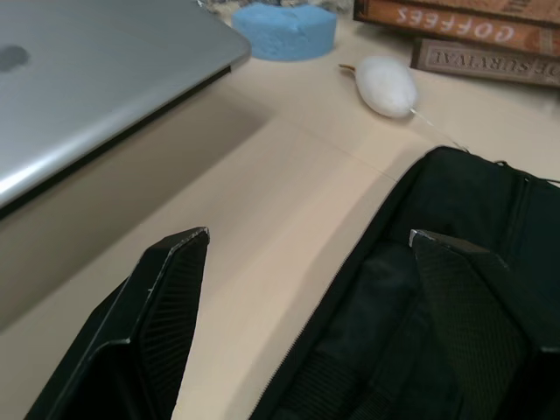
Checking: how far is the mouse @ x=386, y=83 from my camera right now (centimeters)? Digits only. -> 37.4
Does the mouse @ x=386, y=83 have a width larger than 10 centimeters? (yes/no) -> No.
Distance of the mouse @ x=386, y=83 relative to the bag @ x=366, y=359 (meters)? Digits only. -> 0.291
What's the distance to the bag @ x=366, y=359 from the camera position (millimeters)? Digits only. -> 205
